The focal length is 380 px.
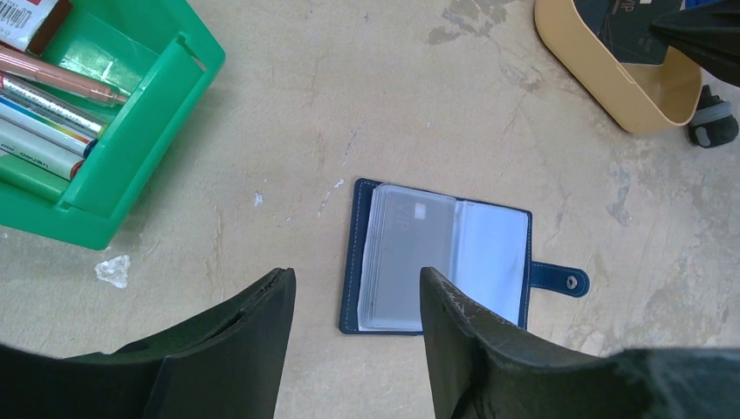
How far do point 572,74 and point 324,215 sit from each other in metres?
0.281

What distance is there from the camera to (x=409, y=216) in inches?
10.26

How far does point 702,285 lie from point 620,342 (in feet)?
0.493

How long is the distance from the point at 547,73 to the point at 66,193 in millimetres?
365

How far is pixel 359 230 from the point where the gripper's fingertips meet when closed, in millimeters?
102

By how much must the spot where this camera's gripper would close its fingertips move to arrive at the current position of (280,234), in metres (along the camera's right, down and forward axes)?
(-0.052, -0.012, 0.088)

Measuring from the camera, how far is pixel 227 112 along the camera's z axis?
0.229 m

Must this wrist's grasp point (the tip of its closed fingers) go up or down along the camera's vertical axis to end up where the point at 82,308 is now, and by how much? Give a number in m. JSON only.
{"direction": "down", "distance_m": 0.025}

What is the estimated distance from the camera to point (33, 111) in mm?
182

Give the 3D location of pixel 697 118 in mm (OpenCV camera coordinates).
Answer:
(356, -105, 410)

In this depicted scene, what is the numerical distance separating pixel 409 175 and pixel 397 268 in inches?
2.76

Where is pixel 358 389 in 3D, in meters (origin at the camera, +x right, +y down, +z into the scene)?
(-0.012, 0.117, 0.248)

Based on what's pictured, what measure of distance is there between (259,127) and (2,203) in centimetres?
12.9

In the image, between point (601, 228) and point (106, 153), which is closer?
point (106, 153)

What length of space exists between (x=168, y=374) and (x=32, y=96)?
0.204 meters

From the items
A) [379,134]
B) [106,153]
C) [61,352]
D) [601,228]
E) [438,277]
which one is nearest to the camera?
[438,277]

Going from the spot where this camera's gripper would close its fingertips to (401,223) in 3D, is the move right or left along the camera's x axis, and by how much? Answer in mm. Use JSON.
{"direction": "right", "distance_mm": 26}

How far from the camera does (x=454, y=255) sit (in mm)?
274

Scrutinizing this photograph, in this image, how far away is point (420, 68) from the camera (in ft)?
0.948

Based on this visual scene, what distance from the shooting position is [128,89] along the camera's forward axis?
20.5cm

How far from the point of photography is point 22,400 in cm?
3.7

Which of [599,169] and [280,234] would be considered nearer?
[280,234]

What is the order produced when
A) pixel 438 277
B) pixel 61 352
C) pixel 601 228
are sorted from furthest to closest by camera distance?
pixel 601 228 → pixel 61 352 → pixel 438 277

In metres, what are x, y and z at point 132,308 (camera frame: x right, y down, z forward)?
(-0.132, 0.052, 0.201)

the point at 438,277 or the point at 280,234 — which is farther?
the point at 280,234

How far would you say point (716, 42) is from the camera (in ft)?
0.927

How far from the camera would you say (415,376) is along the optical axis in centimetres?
26.5
